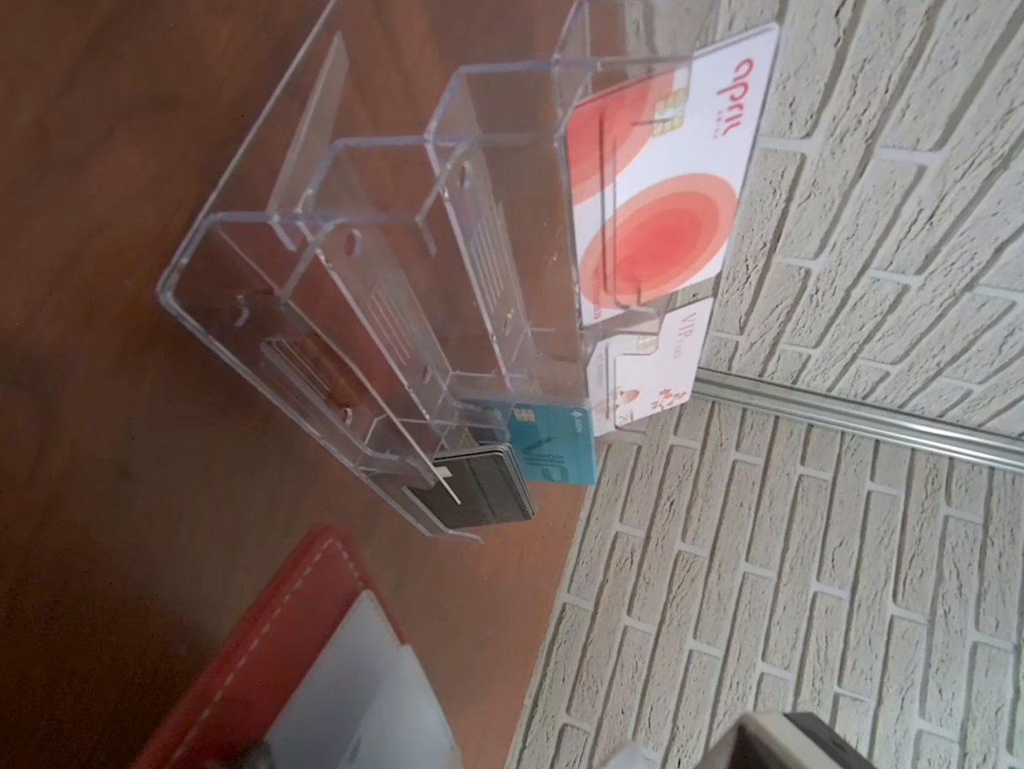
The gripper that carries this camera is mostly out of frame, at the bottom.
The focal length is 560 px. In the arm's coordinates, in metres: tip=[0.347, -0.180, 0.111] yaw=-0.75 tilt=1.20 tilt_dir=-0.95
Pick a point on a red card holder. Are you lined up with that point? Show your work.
Red card holder: pixel (248, 659)
Spot straight below the gripper: (310, 684)
Gap right in the image ≈ -0.006 m
Gap up in the image ≈ 0.017 m
Image right, in the arm's axes = (cos(yaw), sin(yaw)) = (cos(-0.75), sin(-0.75)) = (0.732, -0.682)
Image up, in the arm's axes = (-sin(yaw), cos(yaw)) = (0.682, 0.732)
Move = gap right * image right + gap up * image up = -0.006 * (0.732, -0.682) + 0.017 * (0.682, 0.732) = (0.007, 0.017) m
New position = tip + move = (0.347, -0.180) + (0.007, 0.017) = (0.354, -0.163) m
Length of the move = sqrt(0.007^2 + 0.017^2) = 0.018 m
Lined up (within 0.02 m)? 0.018 < 0.02, so yes
